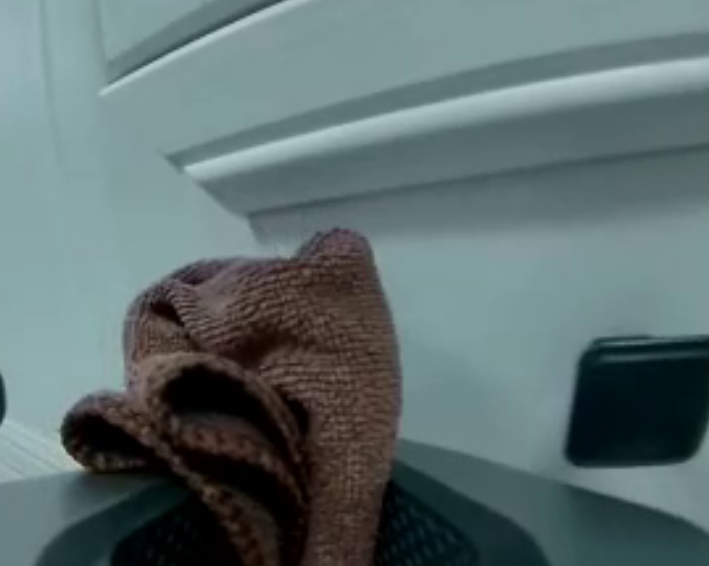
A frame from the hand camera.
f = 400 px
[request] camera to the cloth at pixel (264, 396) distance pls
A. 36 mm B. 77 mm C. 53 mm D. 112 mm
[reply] B
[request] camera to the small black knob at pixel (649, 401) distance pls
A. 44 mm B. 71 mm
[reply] B
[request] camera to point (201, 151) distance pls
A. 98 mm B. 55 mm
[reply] A
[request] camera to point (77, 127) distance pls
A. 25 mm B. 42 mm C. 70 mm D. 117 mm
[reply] D
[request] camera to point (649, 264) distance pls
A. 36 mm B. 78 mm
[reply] B
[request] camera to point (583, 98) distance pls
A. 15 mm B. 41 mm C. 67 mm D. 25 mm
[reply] C
